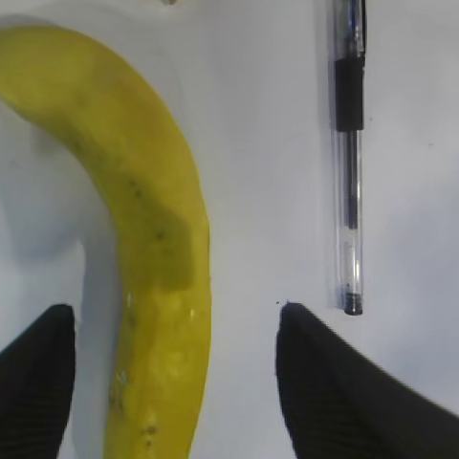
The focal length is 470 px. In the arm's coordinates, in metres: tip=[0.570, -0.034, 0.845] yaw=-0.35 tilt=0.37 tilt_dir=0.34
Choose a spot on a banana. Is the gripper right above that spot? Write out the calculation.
Banana: at (148, 219)
Where the gripper would land: (146, 298)
Offset right in the picture: about 0.000 m
Offset up in the picture: about 0.026 m
Picture right, in the arm's axes = (cos(yaw), sin(yaw)) = (cos(-0.35), sin(-0.35)) = (0.939, -0.343)
Picture up, in the arm's axes = (-sin(yaw), cos(yaw)) = (0.343, 0.939)
Move = offset right * picture right + offset up * picture up = 0.000 * (0.939, -0.343) + 0.026 * (0.343, 0.939) = (0.009, 0.024) m
Target = tip + move = (0.570, -0.034) + (0.009, 0.024) = (0.579, -0.010) m
Distance to move = sqrt(0.009^2 + 0.024^2) = 0.026 m
Lined up (within 0.02 m)? 0.026 >= 0.02, so no
